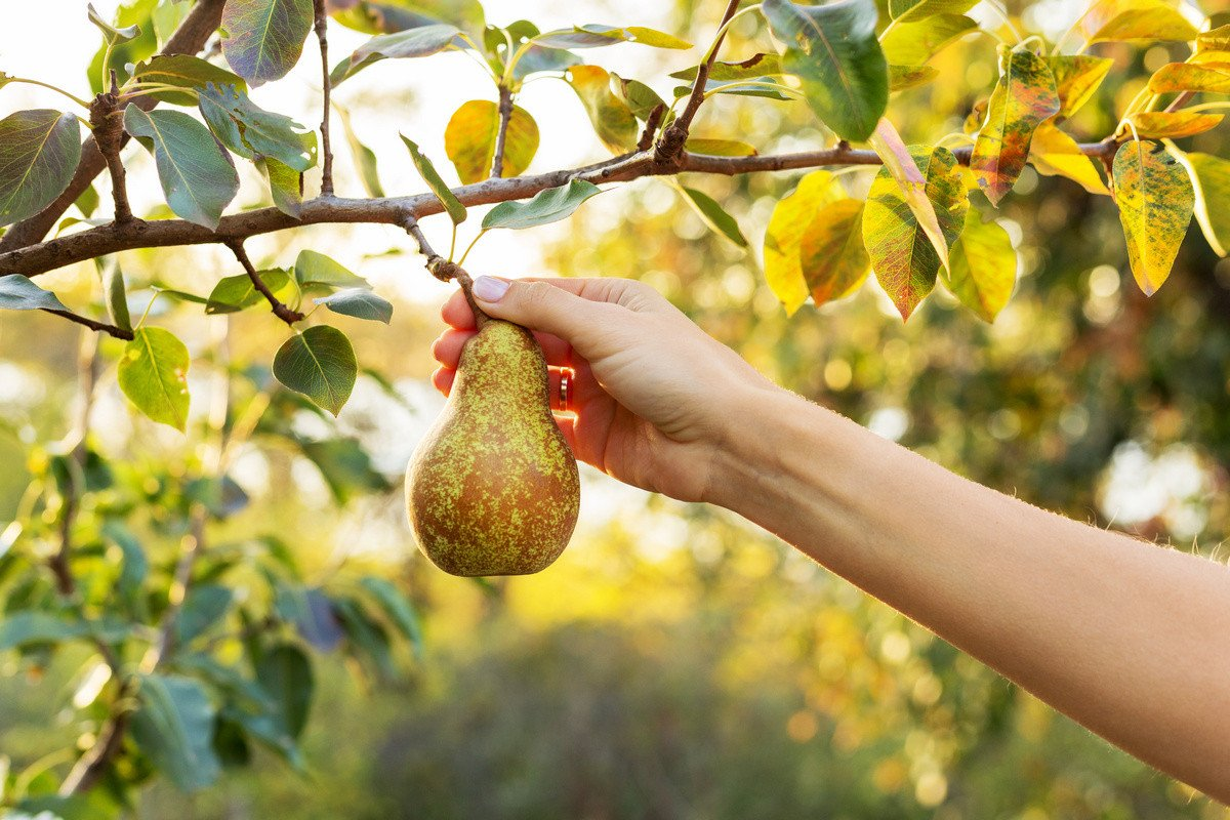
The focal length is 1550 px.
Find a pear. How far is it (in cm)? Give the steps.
Pixel: (494, 463)
Edges: (487, 574), (504, 321)
Apparent span = √((504 − 487)² + (574 − 321)²) = 254 px
Physical span ≈ 10.5 cm
Distance = focal length × physical span / apparent span = 1550 × 10.5 / 254 = 64.1 cm
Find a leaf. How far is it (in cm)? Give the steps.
Pixel: (904, 229)
Edges: (893, 302), (935, 148)
Apparent span = √((935 − 893)² + (302 − 148)²) = 160 px
Physical span ≈ 6.4 cm
Distance = focal length × physical span / apparent span = 1550 × 6.4 / 160 = 62.0 cm
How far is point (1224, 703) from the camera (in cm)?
62.3
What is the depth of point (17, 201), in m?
0.57
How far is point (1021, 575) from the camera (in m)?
0.65
